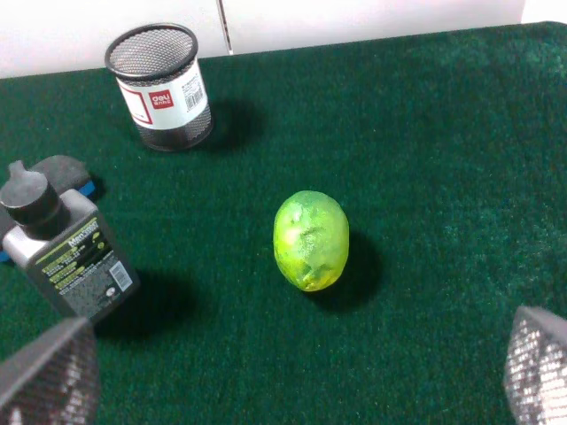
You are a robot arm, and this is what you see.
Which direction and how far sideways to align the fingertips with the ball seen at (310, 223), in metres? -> 0.018 right
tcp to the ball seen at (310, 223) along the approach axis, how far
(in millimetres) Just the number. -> 267
